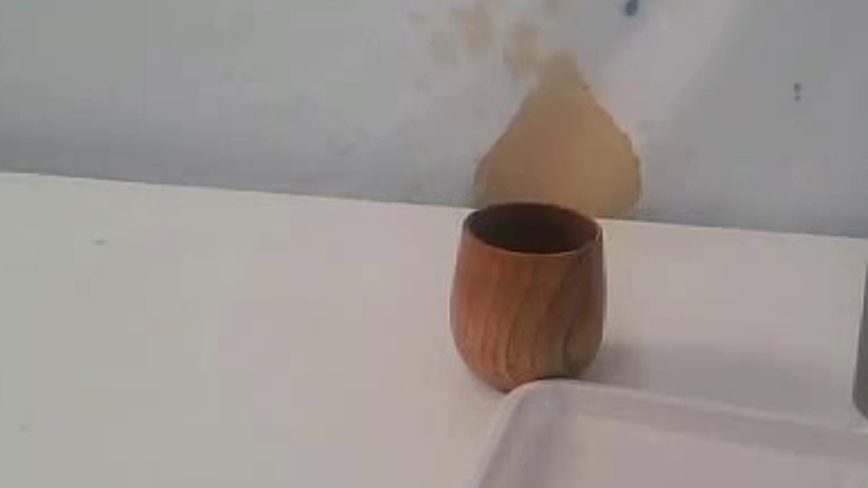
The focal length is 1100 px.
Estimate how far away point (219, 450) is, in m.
0.47
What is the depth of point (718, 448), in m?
0.49
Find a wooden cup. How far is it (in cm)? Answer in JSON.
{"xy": [529, 284], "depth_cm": 48.7}
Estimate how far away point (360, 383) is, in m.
0.53
